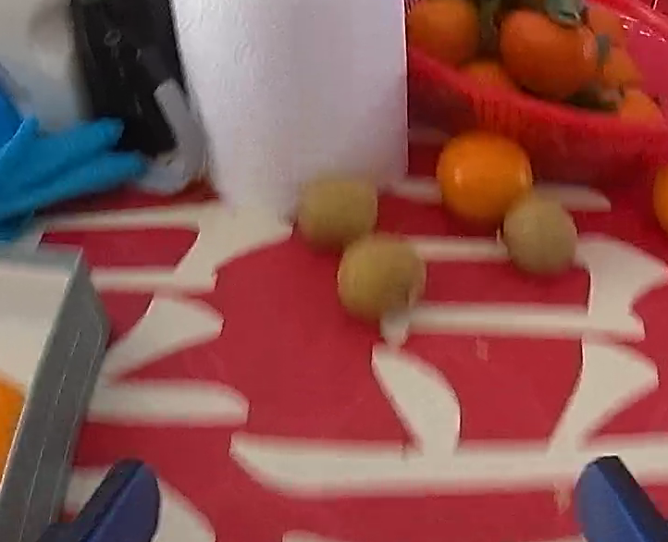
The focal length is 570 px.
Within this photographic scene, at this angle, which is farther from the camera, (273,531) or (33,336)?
(33,336)

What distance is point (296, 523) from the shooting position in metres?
0.146

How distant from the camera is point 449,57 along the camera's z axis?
0.225m

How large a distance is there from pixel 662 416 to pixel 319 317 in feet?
0.397

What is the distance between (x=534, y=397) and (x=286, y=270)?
3.79 inches

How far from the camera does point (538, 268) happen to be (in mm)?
195

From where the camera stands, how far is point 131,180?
0.237 meters

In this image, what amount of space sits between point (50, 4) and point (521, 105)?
188mm

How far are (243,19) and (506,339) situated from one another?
13.4 cm

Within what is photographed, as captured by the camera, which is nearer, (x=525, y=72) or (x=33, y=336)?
(x=33, y=336)

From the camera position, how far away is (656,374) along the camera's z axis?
0.171 meters

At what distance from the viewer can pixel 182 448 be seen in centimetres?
16.2

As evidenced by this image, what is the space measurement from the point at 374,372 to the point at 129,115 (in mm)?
149

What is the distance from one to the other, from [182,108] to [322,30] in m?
0.068

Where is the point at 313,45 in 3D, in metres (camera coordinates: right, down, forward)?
(-0.007, -0.072, 0.171)

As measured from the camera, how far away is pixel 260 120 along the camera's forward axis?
0.193 meters

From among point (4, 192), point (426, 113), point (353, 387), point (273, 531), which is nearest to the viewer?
point (273, 531)

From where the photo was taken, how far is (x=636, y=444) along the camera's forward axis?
155 mm

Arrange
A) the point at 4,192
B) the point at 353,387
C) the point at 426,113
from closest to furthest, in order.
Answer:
the point at 353,387
the point at 4,192
the point at 426,113

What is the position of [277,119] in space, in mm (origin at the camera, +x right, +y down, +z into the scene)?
(-20, -52, 190)

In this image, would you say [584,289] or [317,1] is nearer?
[317,1]

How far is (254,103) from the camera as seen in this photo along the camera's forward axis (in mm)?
188

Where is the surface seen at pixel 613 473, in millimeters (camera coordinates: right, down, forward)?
(51, 37, 91)
